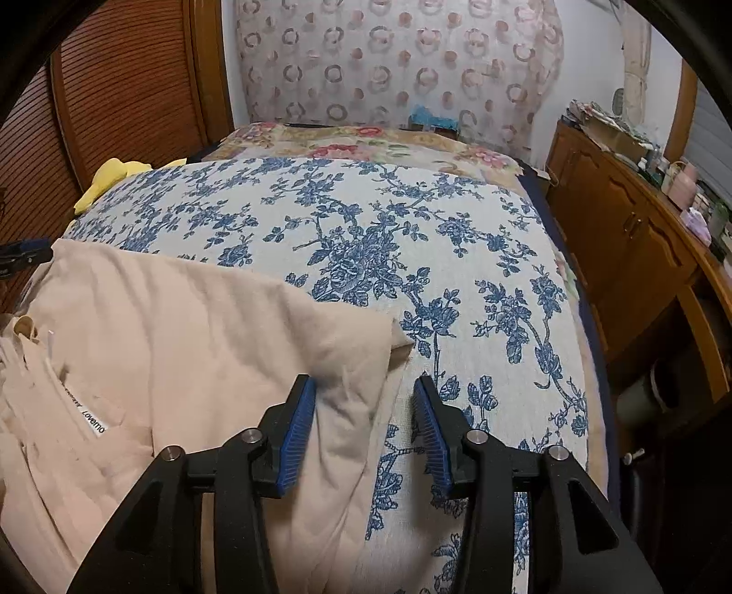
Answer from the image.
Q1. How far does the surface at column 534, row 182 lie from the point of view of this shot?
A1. 42.3 in

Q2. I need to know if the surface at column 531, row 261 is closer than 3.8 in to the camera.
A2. no

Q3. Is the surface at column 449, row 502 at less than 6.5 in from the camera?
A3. yes

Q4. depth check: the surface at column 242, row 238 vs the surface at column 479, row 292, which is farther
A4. the surface at column 242, row 238

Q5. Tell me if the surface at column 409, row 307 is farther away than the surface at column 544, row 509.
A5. yes

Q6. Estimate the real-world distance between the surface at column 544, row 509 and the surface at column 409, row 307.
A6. 3.9 in

